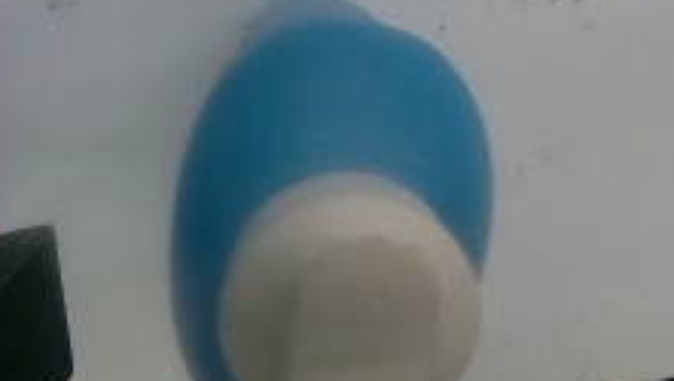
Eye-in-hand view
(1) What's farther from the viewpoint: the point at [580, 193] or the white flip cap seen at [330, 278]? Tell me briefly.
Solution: The point at [580, 193] is the more distant one.
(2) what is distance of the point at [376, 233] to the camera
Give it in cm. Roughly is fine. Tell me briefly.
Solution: Estimated at 7 cm.
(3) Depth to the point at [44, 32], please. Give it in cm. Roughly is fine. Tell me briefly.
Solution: It's roughly 24 cm from the lens.
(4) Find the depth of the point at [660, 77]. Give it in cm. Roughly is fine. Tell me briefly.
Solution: The depth is 27 cm.
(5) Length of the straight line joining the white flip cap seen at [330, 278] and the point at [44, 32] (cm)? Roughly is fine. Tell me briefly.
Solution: I get 21 cm.
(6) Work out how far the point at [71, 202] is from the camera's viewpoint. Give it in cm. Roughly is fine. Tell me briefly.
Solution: About 26 cm from the camera.
